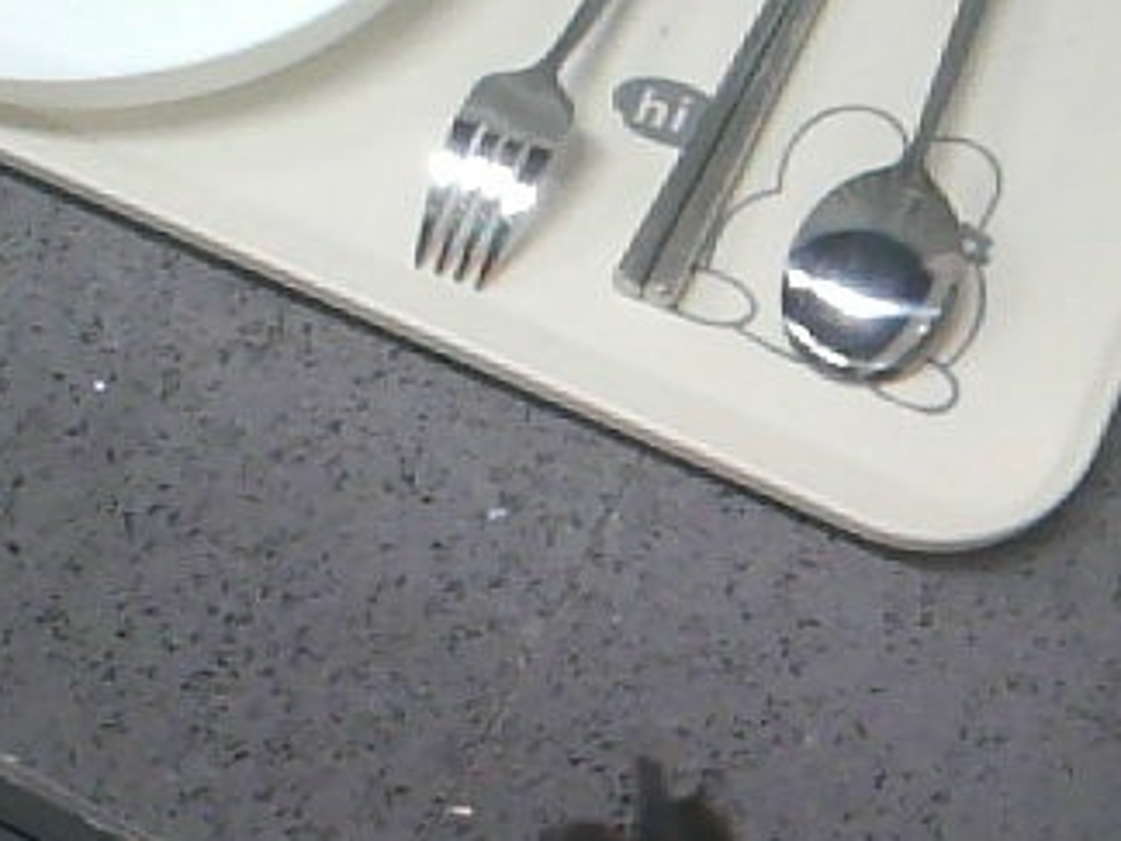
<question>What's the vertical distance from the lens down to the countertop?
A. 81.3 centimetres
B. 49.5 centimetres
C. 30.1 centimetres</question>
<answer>C. 30.1 centimetres</answer>
